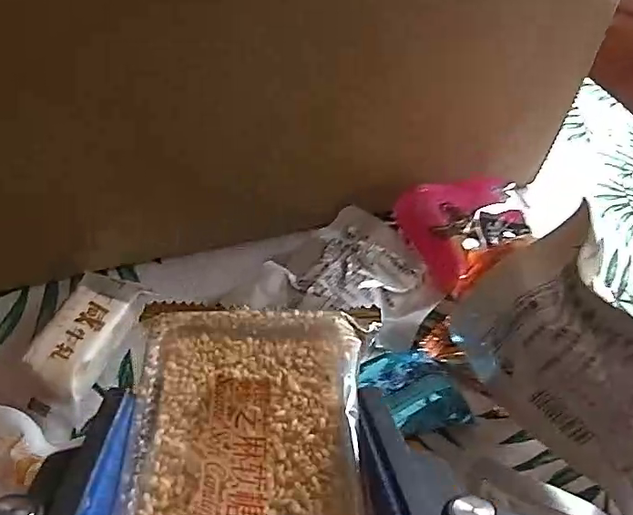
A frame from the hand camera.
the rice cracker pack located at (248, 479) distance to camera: 4 in
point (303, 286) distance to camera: 8 in
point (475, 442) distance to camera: 7 in
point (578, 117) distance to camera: 15 in
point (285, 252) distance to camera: 9 in
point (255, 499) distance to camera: 4 in
